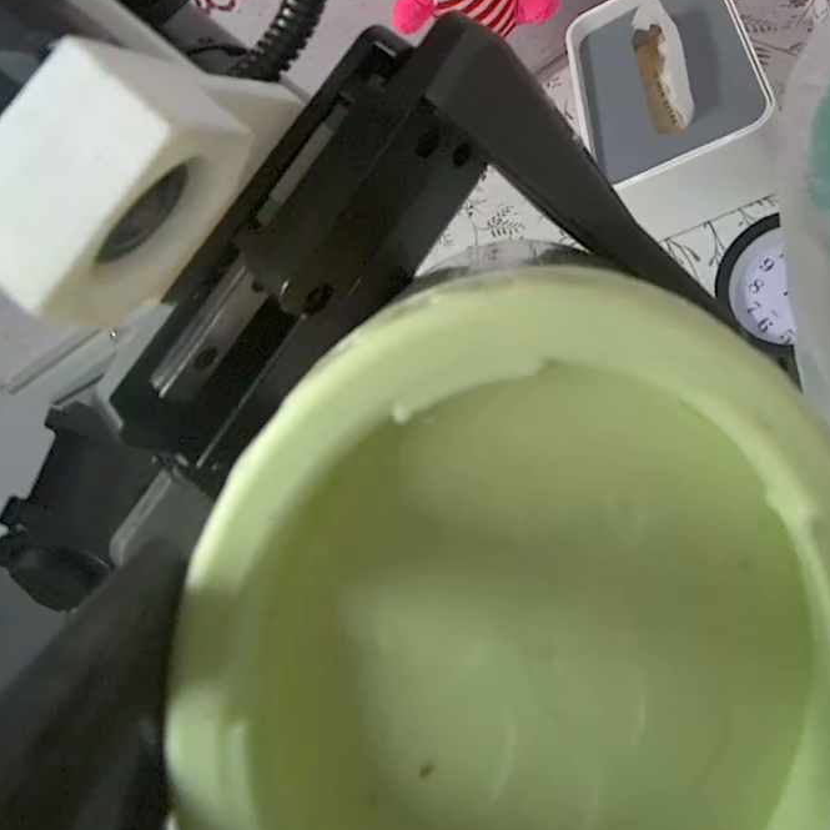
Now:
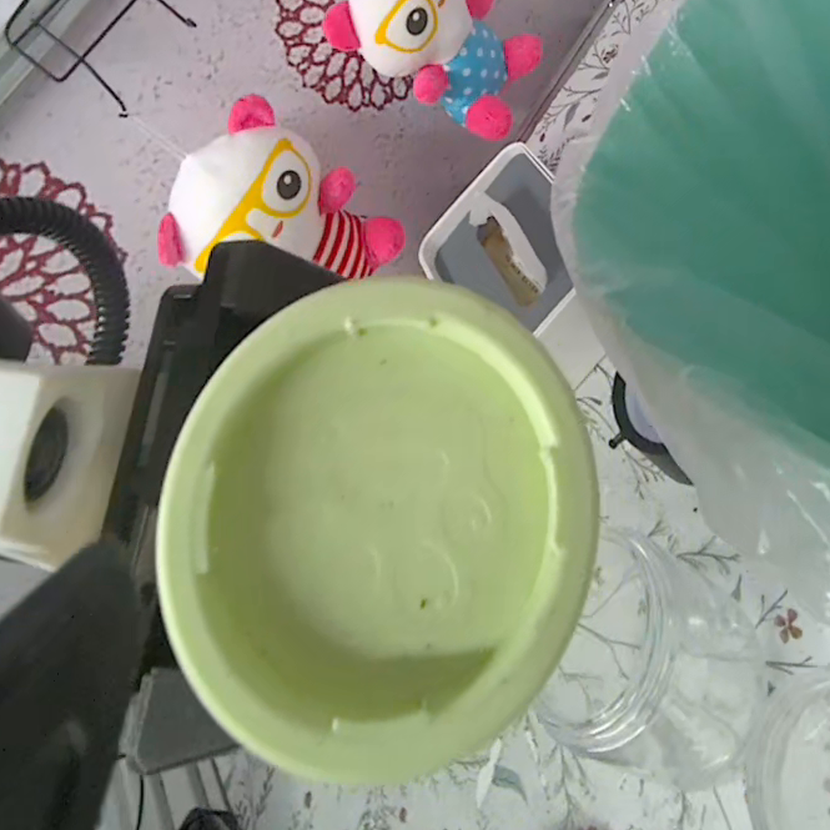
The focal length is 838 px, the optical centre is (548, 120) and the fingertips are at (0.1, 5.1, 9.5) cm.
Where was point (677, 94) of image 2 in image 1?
out of view
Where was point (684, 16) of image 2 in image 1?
out of view
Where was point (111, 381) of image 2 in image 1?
[263, 120]
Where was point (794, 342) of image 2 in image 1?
out of view
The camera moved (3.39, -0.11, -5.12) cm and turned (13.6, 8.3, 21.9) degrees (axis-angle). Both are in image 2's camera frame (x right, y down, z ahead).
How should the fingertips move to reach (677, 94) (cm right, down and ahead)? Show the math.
In image 1: out of view, so can't triangulate
Depth ≈ 30.2 cm
Right of the camera = (x − centre x) × depth / focal length = (677 − 548) × 30.2 / 838 = 4.6 cm
Down from the camera = (y − centre y) × depth / focal length = (94 − 120) × 30.2 / 838 = -0.9 cm
Offset = (right, down, depth) − fingertips = (4.6, -0.9, 30.2) − (0.1, 5.1, 9.5) = (4.5, -6.0, 20.7) cm
Is that point where the fingertips would close? no
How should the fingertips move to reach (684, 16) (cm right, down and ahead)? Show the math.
In image 1: out of view, so can't triangulate
Depth ≈ 30.3 cm
Right of the camera ≈ 4.9 cm
Down from the camera ≈ -3.5 cm
Offset = (right, down, depth) − fingertips = (4.9, -3.5, 30.3) − (0.1, 5.1, 9.5) = (4.8, -8.6, 20.8) cm
Is that point where the fingertips would close? no
